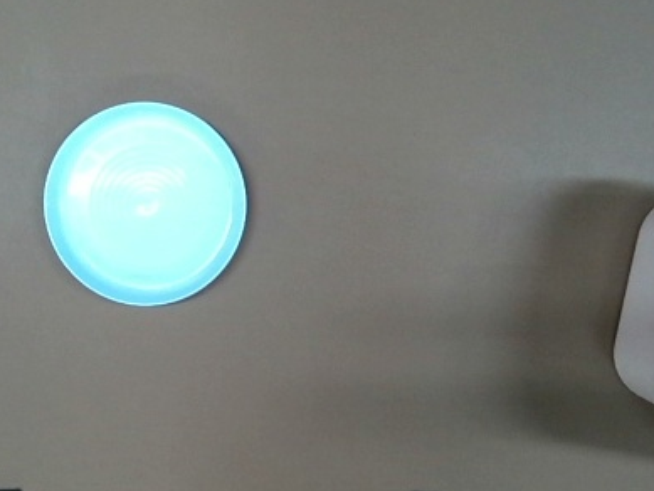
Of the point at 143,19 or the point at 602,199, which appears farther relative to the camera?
the point at 602,199

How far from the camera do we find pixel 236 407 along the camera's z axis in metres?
0.615

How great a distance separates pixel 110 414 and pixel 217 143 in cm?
27.7

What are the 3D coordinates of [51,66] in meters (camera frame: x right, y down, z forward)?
(-0.256, -0.166, 0.589)

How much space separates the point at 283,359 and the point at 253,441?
86 millimetres

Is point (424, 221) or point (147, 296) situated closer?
point (147, 296)

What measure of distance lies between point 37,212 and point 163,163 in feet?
0.422

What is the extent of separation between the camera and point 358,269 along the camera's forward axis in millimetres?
626

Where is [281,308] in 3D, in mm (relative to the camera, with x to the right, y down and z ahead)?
(-44, 60, 618)

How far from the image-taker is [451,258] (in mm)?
635

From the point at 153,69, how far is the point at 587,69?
0.405m

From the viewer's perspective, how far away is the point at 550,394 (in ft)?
2.130

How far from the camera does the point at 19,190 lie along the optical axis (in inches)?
23.14

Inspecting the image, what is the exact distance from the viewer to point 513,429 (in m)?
0.646

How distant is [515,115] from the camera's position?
2.096ft

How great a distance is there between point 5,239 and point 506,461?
52.8cm

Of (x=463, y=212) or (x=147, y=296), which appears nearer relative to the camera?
(x=147, y=296)

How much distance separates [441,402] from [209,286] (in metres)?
0.250

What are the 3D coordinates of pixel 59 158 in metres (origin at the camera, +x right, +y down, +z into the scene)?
(-0.243, -0.079, 0.574)

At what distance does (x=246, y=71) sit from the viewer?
61.0cm

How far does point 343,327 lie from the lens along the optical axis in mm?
625
